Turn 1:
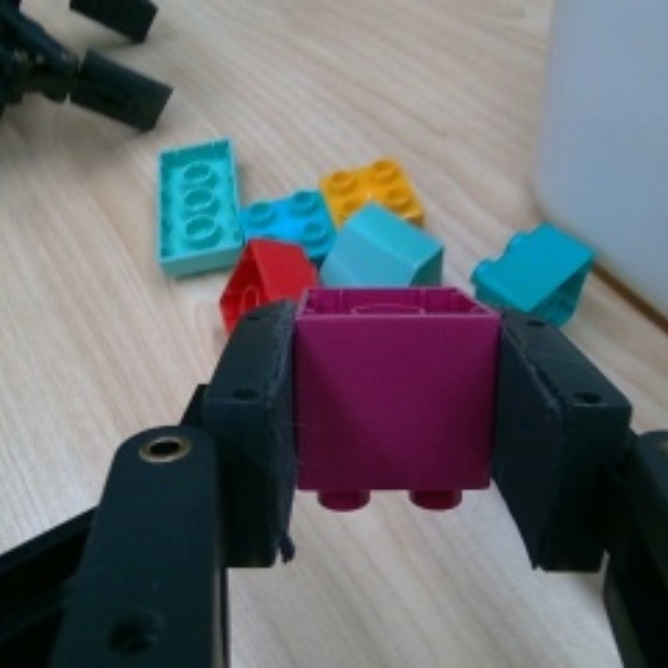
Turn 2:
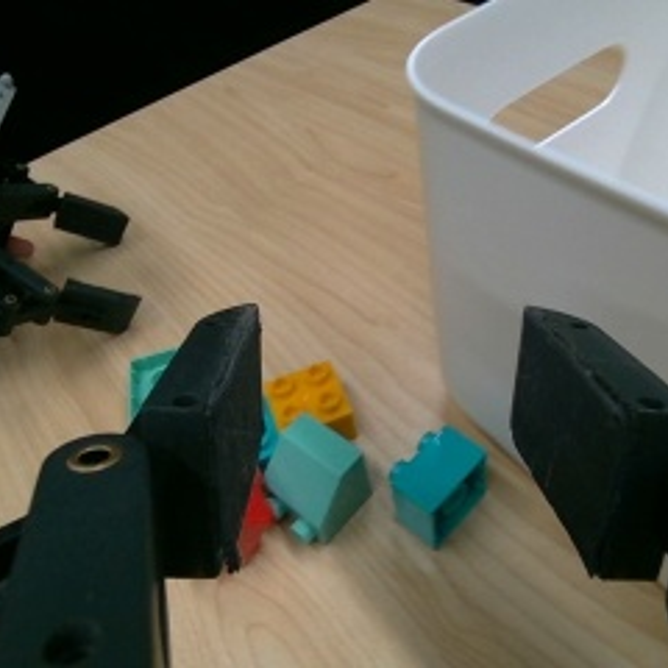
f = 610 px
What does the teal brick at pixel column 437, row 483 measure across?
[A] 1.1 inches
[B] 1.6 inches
B
